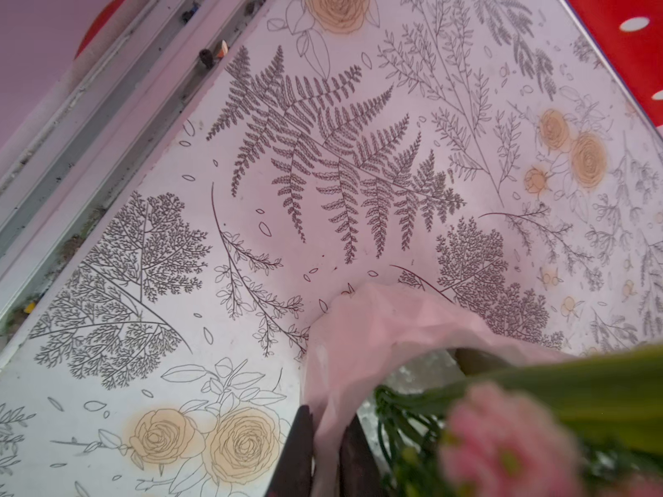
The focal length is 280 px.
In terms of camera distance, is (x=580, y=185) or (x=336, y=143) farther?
(x=580, y=185)

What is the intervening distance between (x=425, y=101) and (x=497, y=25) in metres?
0.078

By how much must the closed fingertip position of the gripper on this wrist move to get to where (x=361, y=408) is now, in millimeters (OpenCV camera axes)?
(12, 2, 7)

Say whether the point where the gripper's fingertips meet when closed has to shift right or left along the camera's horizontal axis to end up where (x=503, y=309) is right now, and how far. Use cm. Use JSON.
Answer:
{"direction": "right", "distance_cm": 12.0}

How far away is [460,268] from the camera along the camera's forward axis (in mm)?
182

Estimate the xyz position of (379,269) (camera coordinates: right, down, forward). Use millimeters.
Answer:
(29, 12, 167)

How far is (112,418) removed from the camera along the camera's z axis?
12.8 centimetres

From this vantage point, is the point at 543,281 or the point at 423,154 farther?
the point at 543,281

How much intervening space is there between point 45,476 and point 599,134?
39.4cm

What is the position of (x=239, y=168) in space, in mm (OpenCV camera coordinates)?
(-48, -39, 145)

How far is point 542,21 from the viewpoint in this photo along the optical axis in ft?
0.668

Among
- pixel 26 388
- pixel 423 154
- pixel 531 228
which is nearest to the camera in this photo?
pixel 26 388

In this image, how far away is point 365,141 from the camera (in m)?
0.164

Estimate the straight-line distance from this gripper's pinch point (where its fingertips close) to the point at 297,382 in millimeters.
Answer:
63

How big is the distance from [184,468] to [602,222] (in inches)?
12.70

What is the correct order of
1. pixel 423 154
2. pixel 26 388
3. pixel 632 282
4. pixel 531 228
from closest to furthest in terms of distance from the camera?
1. pixel 26 388
2. pixel 423 154
3. pixel 531 228
4. pixel 632 282

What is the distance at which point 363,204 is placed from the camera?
0.164 meters

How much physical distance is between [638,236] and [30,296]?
404 mm

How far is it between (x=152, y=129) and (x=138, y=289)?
0.237 ft

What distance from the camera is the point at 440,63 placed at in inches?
7.05

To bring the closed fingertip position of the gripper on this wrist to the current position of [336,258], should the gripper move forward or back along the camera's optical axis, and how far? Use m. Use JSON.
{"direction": "forward", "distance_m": 0.065}

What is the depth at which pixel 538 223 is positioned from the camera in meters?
0.201

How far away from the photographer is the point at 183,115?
0.138 m

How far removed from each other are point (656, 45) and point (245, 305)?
344mm

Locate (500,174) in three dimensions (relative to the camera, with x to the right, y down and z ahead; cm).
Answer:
(11.5, -4.7, 19.2)

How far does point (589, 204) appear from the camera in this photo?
216mm
